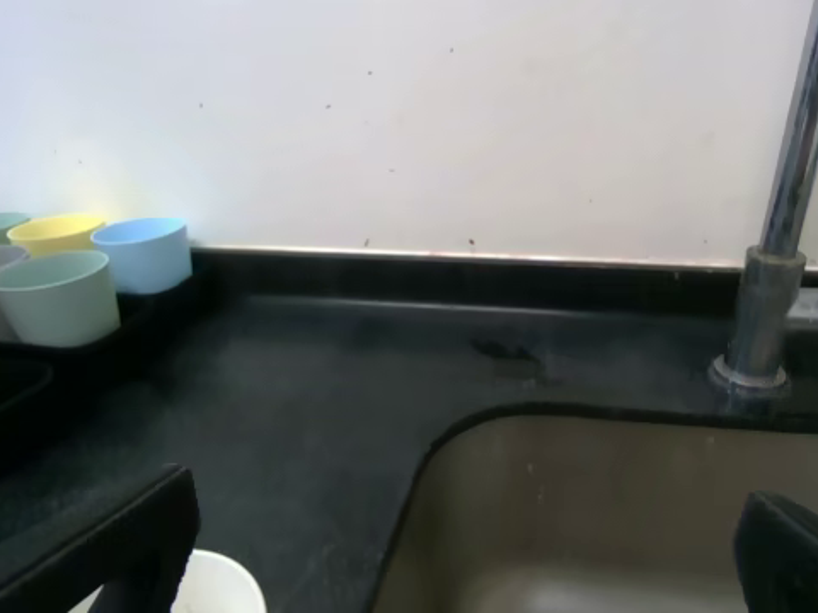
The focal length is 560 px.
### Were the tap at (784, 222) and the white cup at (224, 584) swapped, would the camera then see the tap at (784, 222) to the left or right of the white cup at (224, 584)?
left

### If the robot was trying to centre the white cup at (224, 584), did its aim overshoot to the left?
no

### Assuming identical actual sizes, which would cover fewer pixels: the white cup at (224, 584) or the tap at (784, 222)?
the tap

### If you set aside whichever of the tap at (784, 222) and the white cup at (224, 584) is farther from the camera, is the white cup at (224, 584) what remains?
yes

